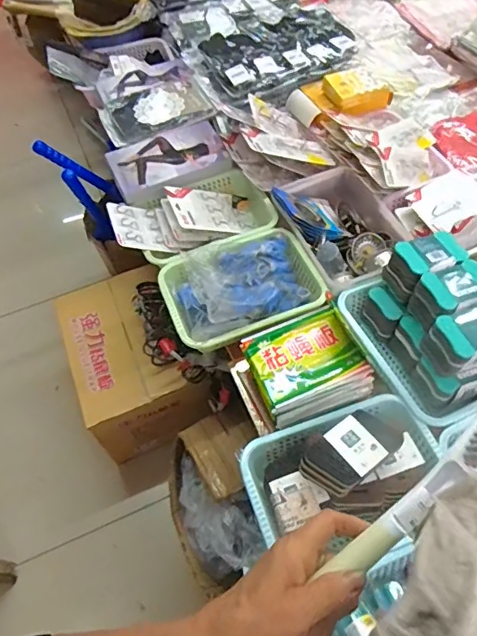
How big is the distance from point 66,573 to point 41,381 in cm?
58.2

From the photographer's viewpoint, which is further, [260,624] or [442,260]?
[442,260]

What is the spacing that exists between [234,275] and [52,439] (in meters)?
0.900

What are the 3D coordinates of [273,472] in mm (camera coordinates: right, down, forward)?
(57, 254, 803)

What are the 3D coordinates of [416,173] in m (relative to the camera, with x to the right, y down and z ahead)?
(0.426, -0.346, 1.174)

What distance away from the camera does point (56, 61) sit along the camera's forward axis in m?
1.518

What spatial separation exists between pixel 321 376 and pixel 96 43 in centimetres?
147.9

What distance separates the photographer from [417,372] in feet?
2.984

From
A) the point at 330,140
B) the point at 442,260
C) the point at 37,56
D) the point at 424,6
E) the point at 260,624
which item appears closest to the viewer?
the point at 260,624

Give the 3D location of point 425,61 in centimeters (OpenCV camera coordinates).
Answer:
(60.3, -83.0, 158.3)

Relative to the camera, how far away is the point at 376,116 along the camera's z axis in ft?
4.286

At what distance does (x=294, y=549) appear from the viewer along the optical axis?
349 millimetres

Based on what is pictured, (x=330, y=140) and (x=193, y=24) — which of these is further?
(x=193, y=24)

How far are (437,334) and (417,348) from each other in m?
0.087

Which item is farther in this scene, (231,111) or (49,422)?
(49,422)

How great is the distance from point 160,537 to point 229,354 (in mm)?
581

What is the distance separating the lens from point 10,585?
1.235 metres

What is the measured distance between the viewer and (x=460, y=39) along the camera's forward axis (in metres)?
1.601

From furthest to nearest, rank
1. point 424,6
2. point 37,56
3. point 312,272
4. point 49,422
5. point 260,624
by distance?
point 37,56, point 424,6, point 49,422, point 312,272, point 260,624

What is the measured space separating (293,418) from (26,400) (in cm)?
104.6

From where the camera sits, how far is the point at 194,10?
5.358 feet

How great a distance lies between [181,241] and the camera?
1.091 meters

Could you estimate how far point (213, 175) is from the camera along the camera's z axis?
3.906 ft
